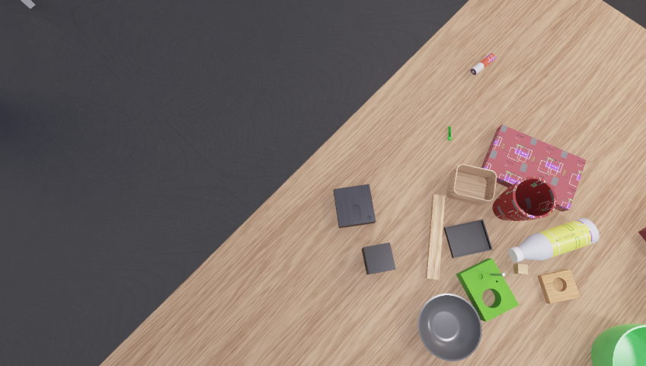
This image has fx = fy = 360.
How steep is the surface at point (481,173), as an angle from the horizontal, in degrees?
88
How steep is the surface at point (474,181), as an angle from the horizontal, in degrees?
0
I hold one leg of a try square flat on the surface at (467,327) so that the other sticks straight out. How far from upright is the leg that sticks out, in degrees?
38
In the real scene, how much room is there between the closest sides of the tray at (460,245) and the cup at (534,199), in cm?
3.0
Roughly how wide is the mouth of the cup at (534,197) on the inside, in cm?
7.1
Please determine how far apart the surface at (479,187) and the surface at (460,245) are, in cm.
13.7
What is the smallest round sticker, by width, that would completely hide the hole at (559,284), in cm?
2.8
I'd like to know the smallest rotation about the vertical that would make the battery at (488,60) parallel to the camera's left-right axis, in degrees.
39
